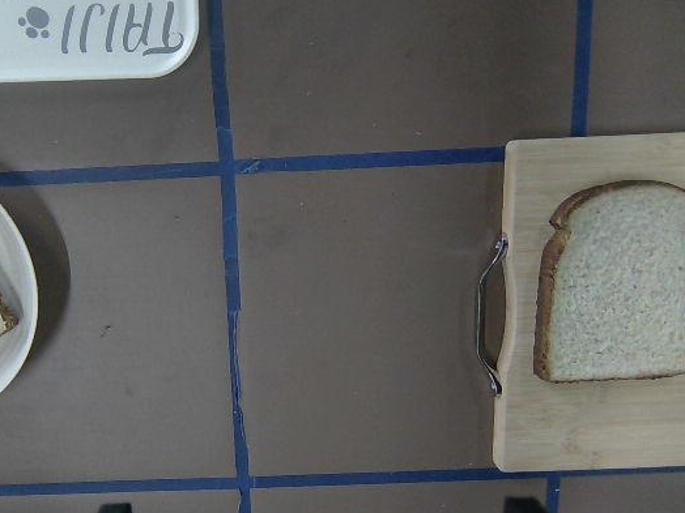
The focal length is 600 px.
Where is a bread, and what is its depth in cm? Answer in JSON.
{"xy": [611, 294], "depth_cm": 40.5}
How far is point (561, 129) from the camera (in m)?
0.41
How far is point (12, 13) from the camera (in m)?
0.39
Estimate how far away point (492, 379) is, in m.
0.44
